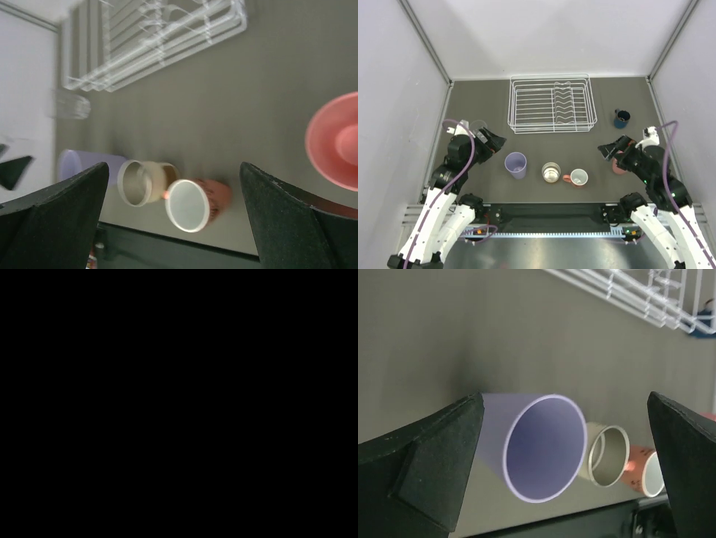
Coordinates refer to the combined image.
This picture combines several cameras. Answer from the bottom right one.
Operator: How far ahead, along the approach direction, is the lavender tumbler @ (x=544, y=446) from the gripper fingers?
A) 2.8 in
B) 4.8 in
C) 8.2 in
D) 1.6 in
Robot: D
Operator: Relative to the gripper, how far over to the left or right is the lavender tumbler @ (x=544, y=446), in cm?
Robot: left 2.0 cm
